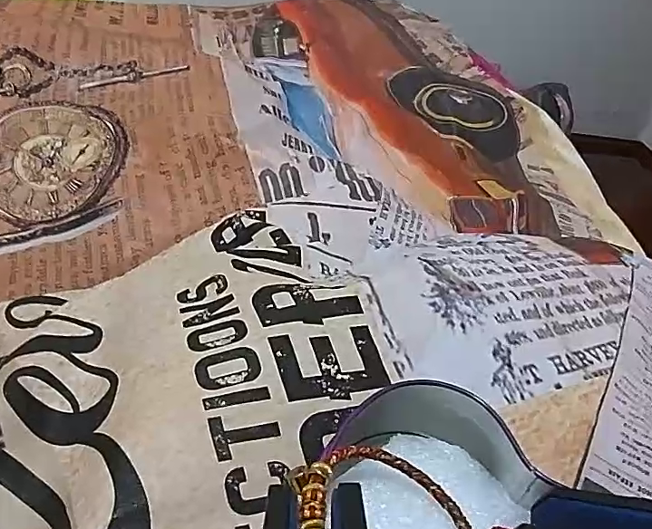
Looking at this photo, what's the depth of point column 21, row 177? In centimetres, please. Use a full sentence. In this image, the depth of point column 21, row 177 is roughly 38.8 cm.
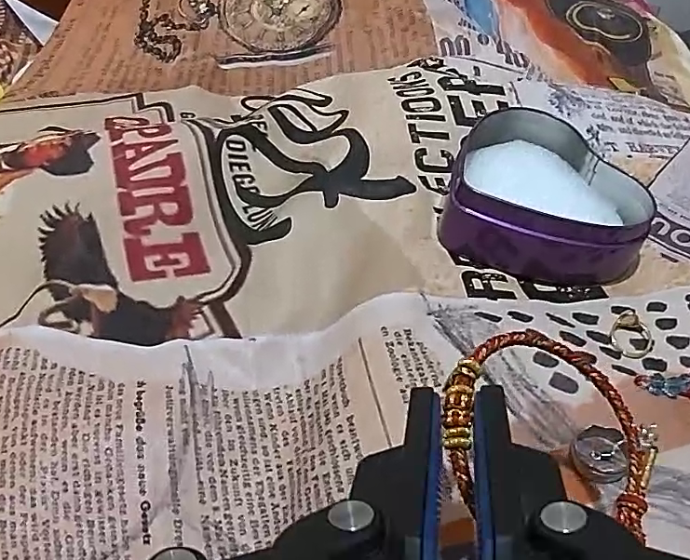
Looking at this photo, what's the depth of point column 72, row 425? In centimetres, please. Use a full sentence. In this image, the depth of point column 72, row 425 is roughly 17.8 cm.
